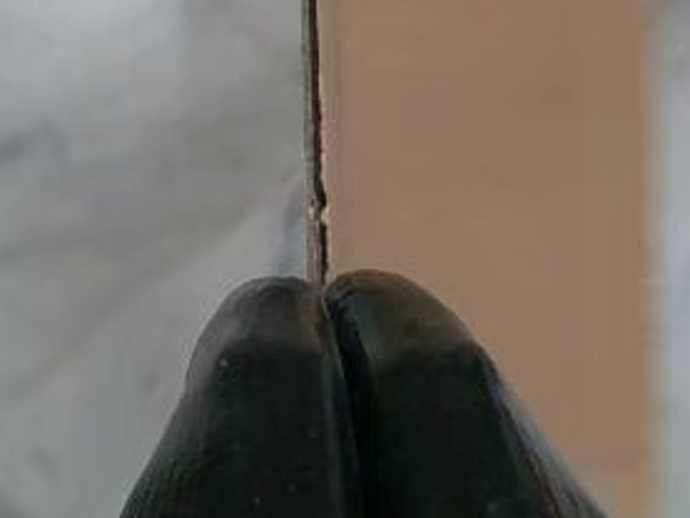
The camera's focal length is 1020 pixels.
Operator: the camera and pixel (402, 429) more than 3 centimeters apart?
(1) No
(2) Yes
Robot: 2
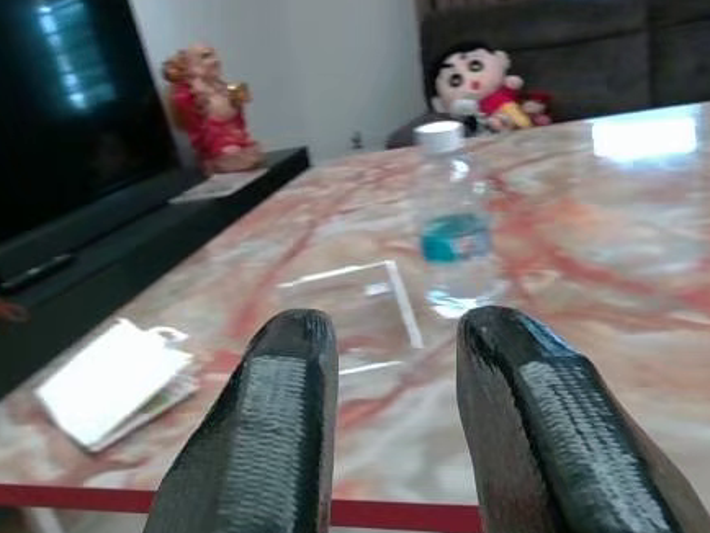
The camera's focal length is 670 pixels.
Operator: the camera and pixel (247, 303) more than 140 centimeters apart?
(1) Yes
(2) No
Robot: 2
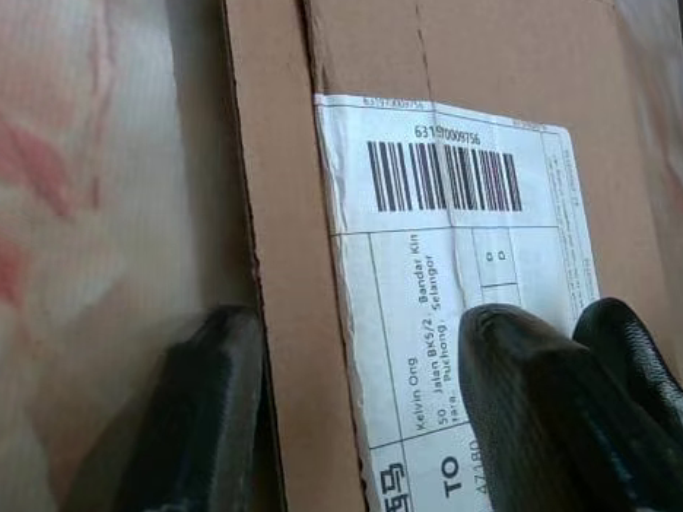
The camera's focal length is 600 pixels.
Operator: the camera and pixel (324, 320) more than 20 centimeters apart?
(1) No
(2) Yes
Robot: 1
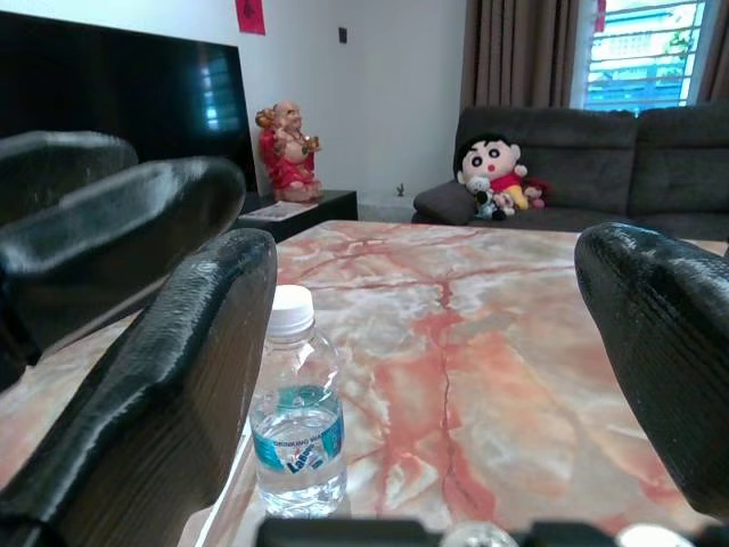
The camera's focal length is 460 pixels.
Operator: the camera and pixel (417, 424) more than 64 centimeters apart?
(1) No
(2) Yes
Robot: 1
